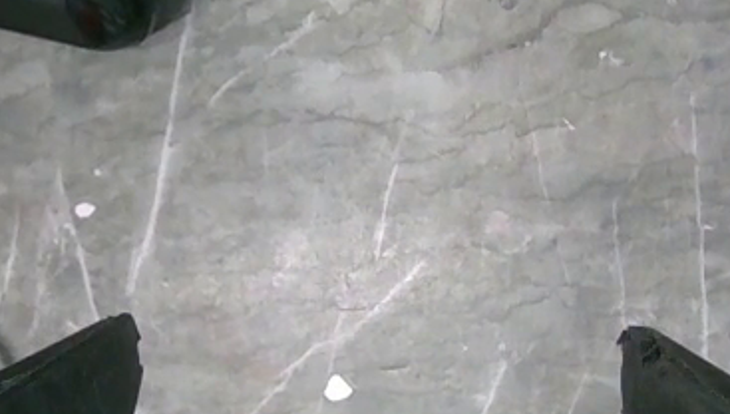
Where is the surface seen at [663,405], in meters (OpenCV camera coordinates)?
(0.042, 0.028, 0.119)

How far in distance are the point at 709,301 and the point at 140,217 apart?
7.22 inches

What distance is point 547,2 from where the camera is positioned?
0.23 meters

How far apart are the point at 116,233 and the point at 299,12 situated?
0.338 feet

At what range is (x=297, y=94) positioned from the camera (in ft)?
0.87

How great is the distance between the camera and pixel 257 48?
26.4 cm

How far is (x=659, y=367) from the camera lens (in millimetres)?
121

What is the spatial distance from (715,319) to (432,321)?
0.08m

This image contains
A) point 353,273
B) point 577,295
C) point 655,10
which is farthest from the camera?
point 353,273

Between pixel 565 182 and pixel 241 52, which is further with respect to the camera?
pixel 241 52

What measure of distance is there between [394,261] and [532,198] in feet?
0.16

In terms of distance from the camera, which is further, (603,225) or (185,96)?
(185,96)

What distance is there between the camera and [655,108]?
9.07 inches

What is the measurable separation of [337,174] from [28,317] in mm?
139

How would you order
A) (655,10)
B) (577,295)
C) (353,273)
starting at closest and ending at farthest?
(655,10) → (577,295) → (353,273)

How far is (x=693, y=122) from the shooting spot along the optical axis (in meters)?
0.23

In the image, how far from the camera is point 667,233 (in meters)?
0.24

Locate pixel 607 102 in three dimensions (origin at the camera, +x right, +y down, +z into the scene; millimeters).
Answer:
(67, -28, 234)

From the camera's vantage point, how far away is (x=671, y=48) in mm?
225

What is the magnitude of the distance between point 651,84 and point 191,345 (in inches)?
6.91

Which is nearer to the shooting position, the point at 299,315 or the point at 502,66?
the point at 502,66

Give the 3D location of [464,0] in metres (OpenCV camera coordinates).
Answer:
(0.028, -0.057, 0.240)

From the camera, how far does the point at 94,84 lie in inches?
11.29
